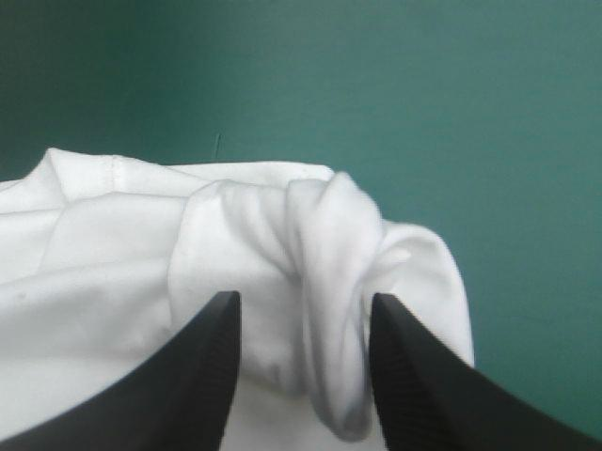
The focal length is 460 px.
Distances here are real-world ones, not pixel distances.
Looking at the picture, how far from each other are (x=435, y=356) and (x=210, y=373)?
4.3cm

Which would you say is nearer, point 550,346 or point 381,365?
point 381,365

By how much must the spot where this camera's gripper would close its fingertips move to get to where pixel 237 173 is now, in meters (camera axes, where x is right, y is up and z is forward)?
(-0.026, 0.044, 0.064)

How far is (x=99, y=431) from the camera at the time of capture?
0.06 meters

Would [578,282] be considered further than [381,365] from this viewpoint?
Yes

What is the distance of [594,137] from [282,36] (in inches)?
5.09

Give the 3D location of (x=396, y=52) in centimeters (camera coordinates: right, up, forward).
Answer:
(3.9, 6.1, 18.9)

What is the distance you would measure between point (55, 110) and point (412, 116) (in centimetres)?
14.9

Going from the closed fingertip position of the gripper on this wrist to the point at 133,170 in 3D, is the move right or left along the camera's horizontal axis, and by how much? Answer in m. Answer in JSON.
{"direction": "left", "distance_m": 0.065}

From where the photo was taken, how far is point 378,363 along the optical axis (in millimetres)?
110

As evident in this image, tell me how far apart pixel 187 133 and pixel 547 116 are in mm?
144

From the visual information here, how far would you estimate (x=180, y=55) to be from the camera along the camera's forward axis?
7.68 inches

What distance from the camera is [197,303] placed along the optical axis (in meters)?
0.13

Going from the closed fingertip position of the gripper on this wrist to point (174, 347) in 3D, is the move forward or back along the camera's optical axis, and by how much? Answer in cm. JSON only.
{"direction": "back", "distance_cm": 3.3}

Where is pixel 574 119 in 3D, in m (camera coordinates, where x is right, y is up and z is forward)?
(0.107, 0.033, 0.183)

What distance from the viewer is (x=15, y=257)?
0.16 metres

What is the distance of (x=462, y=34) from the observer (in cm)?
18.7

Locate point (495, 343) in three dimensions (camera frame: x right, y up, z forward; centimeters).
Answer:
(7.6, -5.5, 18.3)

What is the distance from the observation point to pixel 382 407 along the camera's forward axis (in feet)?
0.35

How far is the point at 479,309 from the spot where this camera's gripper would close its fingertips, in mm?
93

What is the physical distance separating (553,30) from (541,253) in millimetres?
88

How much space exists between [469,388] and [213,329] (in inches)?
1.96

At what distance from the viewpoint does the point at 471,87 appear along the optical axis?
18.6cm

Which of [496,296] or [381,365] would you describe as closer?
[381,365]

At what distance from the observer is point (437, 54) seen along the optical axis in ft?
0.62
